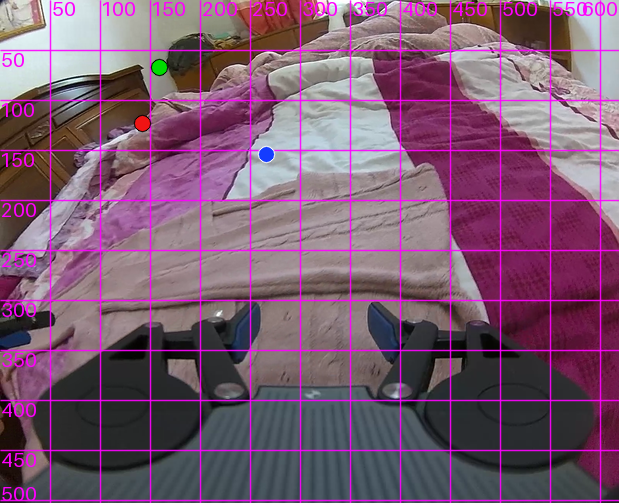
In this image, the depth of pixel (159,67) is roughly 1.902m.
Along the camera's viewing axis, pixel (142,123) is 0.990m out.
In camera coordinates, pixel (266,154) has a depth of 0.495m.
